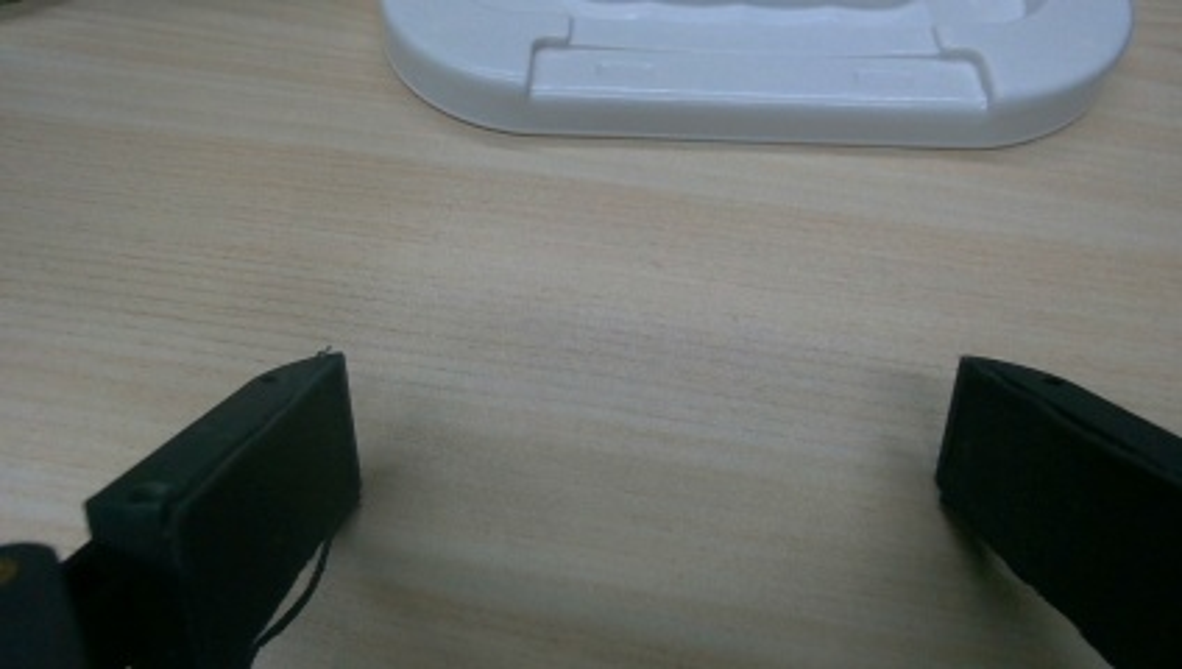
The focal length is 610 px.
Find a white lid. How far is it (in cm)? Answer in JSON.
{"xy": [904, 73], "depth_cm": 12.5}
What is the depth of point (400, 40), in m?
0.130
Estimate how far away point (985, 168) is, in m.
0.127
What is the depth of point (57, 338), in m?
0.109
